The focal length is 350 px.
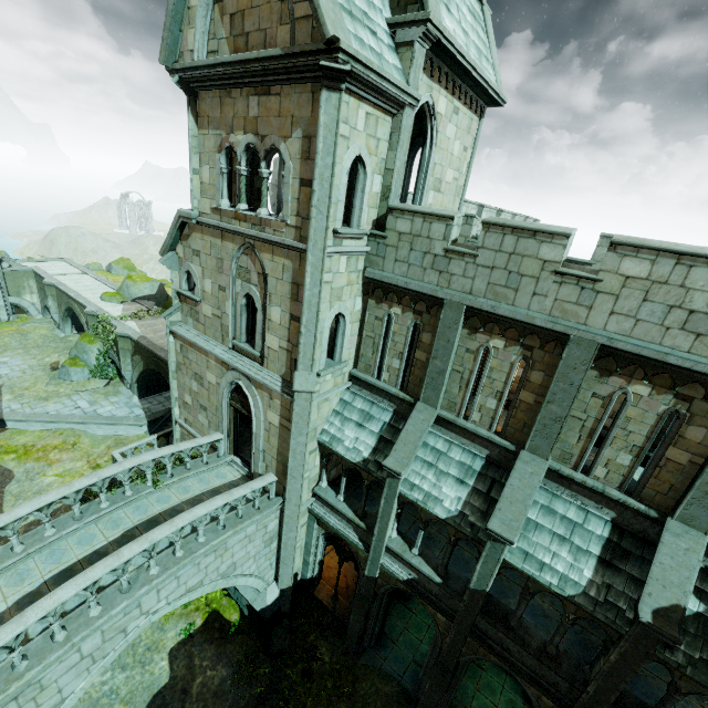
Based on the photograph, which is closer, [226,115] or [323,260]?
[323,260]

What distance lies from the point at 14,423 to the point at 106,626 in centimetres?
2059

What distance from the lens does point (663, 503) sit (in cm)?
818

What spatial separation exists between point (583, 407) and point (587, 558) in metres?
3.67

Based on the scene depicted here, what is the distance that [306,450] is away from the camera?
1157 centimetres

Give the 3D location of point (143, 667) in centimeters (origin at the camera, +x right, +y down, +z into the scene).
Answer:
(-768, 1143, 1291)

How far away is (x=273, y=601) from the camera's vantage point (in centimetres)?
1384

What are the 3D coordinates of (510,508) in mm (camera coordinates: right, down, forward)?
(4035, 3978, 9125)

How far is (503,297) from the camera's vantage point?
900cm

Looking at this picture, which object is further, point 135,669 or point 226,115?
point 135,669

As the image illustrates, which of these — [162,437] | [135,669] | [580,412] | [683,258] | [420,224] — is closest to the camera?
[683,258]

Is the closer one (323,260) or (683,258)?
(683,258)

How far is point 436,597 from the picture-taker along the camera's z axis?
36.7 ft

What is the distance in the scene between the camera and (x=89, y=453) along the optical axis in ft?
70.6

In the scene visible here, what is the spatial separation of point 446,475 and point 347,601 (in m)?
9.58

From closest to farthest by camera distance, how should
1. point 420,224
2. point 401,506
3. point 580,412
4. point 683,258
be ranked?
point 683,258 < point 580,412 < point 420,224 < point 401,506

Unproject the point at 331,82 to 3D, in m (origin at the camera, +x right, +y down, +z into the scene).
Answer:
(-0.50, -5.98, 7.79)

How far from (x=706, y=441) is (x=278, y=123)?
40.5ft

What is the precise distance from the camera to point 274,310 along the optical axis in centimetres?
1095

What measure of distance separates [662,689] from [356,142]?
17169mm

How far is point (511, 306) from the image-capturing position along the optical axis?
8.97 m

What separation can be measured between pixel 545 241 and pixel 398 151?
4.88 meters

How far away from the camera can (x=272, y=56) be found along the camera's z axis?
27.0 feet
